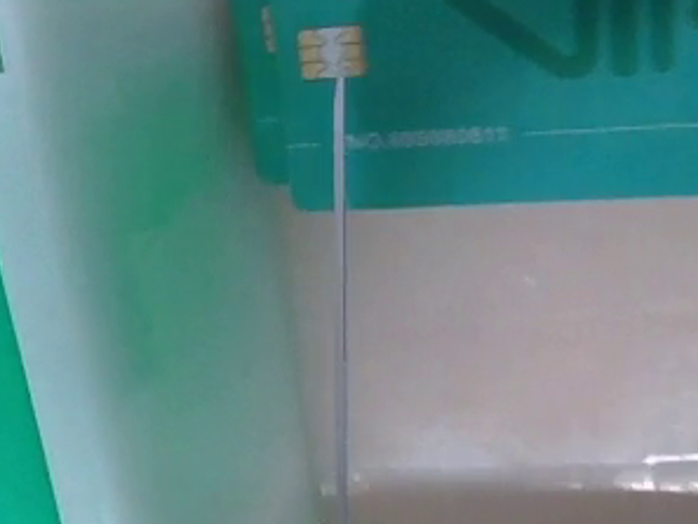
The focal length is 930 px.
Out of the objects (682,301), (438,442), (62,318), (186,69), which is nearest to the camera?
(62,318)

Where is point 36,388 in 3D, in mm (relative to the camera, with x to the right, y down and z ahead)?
(-40, 16, 117)

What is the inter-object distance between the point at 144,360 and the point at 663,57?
0.294 ft

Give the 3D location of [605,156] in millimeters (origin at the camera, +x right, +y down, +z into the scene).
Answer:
(41, -17, 148)

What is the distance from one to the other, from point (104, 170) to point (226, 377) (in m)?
0.05

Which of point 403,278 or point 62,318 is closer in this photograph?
point 62,318

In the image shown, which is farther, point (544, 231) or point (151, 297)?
point (544, 231)

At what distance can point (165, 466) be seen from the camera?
130mm

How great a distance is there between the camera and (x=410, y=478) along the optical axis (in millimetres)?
196

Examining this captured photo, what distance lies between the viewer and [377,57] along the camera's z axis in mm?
151

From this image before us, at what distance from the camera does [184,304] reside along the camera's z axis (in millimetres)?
139

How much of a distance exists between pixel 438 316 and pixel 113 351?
0.08 meters

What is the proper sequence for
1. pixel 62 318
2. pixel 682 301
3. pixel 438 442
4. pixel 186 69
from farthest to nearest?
pixel 438 442 → pixel 682 301 → pixel 186 69 → pixel 62 318

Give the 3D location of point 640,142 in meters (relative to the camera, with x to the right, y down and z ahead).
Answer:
(0.046, -0.019, 0.146)

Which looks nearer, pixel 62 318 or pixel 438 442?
pixel 62 318

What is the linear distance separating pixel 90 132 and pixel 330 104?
0.164 ft

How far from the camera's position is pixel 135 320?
0.12 meters

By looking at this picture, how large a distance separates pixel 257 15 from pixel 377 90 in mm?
24

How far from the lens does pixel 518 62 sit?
14.6 cm

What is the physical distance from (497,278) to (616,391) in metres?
0.03

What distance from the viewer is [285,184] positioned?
0.16 m

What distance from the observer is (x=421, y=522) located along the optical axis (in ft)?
0.65

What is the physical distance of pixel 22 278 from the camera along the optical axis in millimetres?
113
